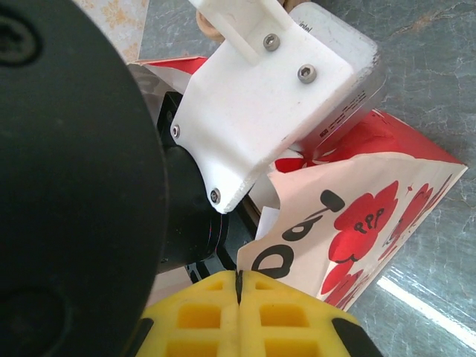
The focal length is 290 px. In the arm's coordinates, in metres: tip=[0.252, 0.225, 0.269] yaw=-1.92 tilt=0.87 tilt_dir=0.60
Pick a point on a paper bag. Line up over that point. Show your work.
Paper bag: at (354, 204)
Going straight down, the gripper lands at: (294, 265)
Gap right in the picture: about 0.012 m
Gap up in the picture: about 0.022 m
Picture right, in the arm's axes = (cos(yaw), sin(yaw)) = (cos(-1.92), sin(-1.92)) = (-0.342, -0.940)
Picture up, in the arm's axes = (-sin(yaw), cos(yaw)) = (0.940, -0.342)
Move = gap right * picture right + gap up * picture up = 0.012 * (-0.342, -0.940) + 0.022 * (0.940, -0.342) = (0.017, -0.019) m
Goal = tip + move = (0.252, 0.225) + (0.017, -0.019) = (0.269, 0.206) m
Distance to move = sqrt(0.017^2 + (-0.019)^2) = 0.025 m
Already lined up (within 0.02 m)? 0.025 >= 0.02, so no
